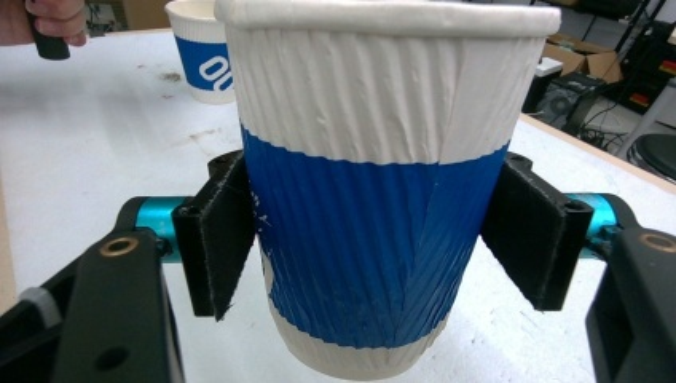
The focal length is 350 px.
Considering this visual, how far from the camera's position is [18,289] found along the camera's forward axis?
19.3cm

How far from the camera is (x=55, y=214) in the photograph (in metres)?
0.24

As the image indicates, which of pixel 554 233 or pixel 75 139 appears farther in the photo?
pixel 75 139

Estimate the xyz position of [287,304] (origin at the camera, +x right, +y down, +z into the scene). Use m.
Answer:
(-0.013, 0.028, 0.087)

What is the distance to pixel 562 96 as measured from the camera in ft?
4.87

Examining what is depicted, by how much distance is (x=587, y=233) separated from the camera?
7.5cm

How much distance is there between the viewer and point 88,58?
17.40 inches

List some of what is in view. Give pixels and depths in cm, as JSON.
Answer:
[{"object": "blue-banded cup", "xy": [203, 64], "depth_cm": 35.0}]

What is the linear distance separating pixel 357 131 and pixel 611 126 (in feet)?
8.05

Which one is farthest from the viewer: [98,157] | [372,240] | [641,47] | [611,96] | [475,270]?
[611,96]

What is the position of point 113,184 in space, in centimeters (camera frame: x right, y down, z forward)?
(-17.4, -0.5, 26.7)

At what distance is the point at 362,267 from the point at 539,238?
3.9 cm

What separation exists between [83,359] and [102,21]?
2379mm

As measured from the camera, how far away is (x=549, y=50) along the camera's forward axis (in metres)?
2.15

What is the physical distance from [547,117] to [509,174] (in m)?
1.75

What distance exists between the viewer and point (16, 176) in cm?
26.2

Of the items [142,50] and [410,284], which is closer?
[410,284]

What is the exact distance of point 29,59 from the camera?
41.9 cm
